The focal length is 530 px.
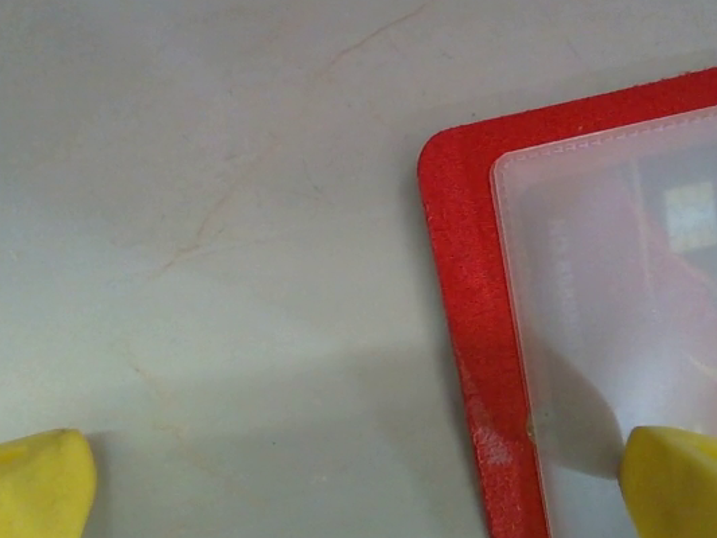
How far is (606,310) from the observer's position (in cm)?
9.6

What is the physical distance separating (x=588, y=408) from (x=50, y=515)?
0.094m

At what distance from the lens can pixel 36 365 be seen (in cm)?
9.6

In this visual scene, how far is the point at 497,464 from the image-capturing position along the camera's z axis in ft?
0.322

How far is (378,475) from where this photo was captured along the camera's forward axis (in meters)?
0.100

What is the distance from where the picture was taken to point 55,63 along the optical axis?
0.289ft

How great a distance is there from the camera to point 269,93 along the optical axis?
89 millimetres

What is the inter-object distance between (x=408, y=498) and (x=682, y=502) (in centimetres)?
4.5

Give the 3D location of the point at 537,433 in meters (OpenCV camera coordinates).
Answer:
(0.033, 0.031, 0.100)

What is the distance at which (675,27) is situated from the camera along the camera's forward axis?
0.088 m

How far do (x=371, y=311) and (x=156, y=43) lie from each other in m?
0.059

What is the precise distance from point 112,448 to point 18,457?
0.85 inches

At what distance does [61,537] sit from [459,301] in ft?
0.252

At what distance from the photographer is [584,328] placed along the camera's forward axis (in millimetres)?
96

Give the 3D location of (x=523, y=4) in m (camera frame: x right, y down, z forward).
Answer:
(0.028, -0.044, 0.088)

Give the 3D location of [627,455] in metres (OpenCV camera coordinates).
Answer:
(0.047, 0.033, 0.094)

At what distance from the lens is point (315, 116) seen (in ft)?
0.295

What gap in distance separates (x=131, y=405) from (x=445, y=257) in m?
0.064
